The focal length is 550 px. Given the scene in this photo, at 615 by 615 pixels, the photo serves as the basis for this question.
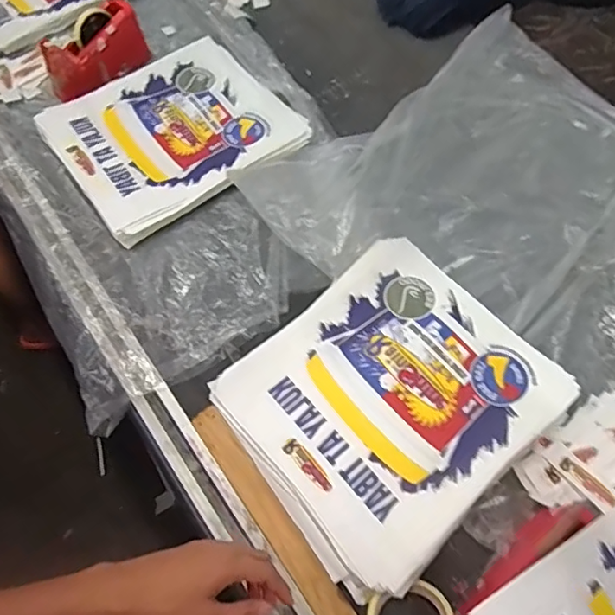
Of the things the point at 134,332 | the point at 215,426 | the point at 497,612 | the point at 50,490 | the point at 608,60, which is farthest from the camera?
the point at 50,490

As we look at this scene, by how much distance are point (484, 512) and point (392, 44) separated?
92.5cm

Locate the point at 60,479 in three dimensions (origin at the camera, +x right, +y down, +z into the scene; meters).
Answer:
(-0.690, 0.482, 1.549)

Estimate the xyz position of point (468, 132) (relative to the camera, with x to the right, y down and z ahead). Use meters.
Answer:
(0.290, -0.315, 0.990)

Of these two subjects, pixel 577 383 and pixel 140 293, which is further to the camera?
pixel 140 293

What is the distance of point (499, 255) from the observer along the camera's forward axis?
0.87m

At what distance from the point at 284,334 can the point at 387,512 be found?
27.7 cm

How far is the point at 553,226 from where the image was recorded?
88.8 cm

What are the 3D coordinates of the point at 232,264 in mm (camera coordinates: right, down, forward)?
(-122, -70, 889)

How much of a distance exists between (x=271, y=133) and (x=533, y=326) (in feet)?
1.83

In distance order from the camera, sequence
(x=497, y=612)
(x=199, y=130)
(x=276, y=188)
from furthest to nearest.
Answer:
(x=199, y=130) → (x=276, y=188) → (x=497, y=612)

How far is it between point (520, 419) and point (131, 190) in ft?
2.31

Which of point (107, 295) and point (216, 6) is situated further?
point (216, 6)

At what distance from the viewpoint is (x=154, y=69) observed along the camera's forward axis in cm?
108.4

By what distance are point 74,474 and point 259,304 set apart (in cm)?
102.8

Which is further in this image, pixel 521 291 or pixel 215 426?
pixel 521 291

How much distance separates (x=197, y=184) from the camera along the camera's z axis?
0.95 meters

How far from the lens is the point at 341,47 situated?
3.789ft

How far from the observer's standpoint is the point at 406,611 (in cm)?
64.8

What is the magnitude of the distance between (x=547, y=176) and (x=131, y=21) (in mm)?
830

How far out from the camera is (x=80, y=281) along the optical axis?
85.3cm

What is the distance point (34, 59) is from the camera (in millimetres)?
1134

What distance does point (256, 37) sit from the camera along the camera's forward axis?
107.3 centimetres
